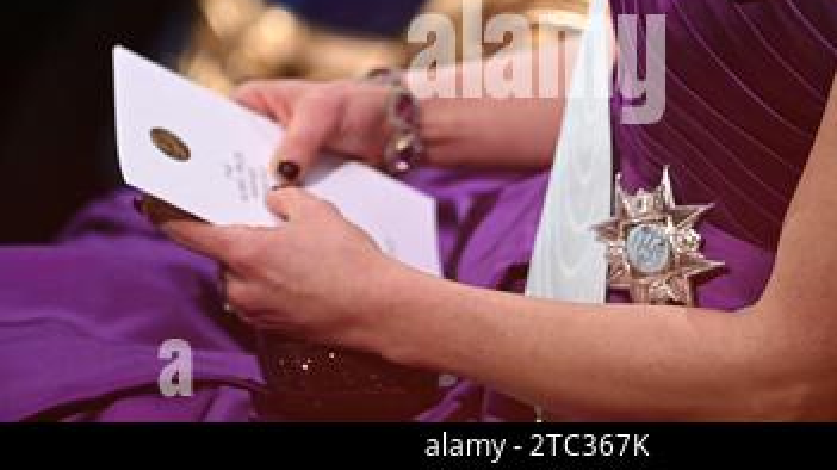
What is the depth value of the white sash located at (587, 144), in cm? About 148.5 centimeters from the camera.
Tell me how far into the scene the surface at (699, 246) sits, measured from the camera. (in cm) 141.8 centimeters, roughly.
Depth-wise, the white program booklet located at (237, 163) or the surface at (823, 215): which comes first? The surface at (823, 215) is closer to the camera.
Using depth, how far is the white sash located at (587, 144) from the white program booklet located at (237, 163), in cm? Around 19.8 centimeters.
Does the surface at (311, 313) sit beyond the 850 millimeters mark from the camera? yes
